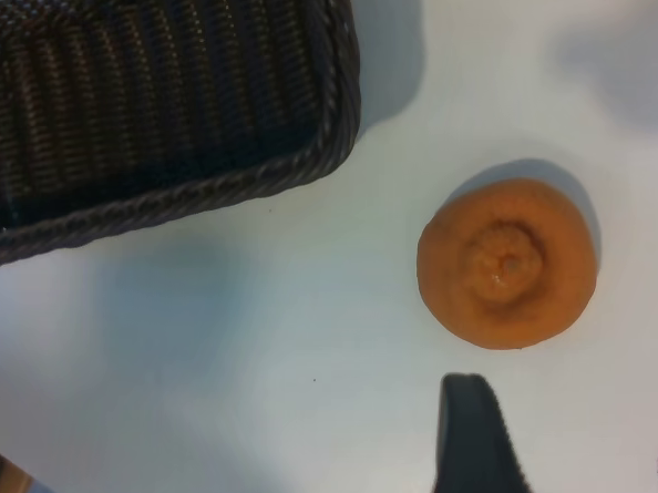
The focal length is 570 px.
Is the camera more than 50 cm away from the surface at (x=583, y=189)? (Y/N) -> N
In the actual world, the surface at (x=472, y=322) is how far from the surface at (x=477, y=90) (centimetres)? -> 14.7 cm
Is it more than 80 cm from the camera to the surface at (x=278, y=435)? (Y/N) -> N
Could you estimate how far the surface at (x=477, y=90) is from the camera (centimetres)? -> 35.6 cm
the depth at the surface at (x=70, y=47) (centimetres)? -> 38.5 cm
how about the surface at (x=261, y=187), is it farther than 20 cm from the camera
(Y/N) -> Y
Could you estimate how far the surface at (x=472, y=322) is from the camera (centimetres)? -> 31.7 cm
